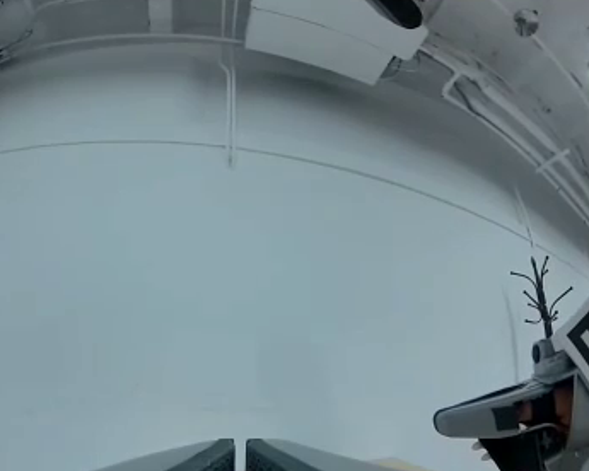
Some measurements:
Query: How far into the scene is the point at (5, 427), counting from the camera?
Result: 35.3 cm
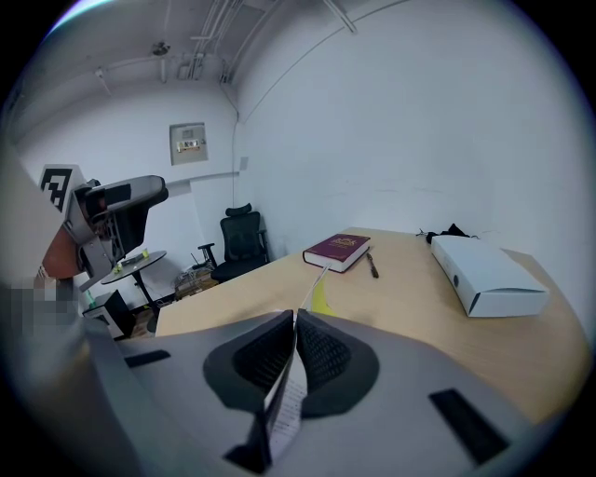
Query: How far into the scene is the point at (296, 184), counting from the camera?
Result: 111.8 cm
